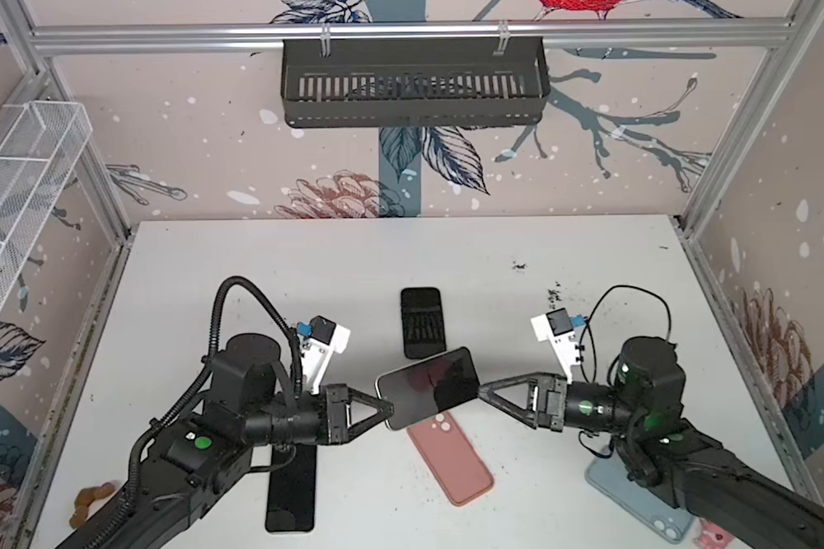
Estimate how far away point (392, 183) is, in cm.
121.4
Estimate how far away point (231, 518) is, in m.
0.859
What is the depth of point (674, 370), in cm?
64.1
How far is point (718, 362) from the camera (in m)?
1.037
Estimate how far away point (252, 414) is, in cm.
60.9
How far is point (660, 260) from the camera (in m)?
1.181
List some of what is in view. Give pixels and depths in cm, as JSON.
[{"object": "black phone upright", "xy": [297, 517], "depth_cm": 85.7}, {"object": "black wire basket", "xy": [327, 80], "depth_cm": 95.8}]
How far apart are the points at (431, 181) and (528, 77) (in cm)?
31.3
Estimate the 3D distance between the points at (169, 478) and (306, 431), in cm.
16.1
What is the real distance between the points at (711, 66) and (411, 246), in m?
0.604
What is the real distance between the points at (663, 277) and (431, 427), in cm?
56.3
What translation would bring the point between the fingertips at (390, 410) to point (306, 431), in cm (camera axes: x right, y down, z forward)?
-9.6, 0.8, -7.2
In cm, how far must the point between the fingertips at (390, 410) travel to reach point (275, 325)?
17.5
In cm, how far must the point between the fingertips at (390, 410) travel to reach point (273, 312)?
18.7
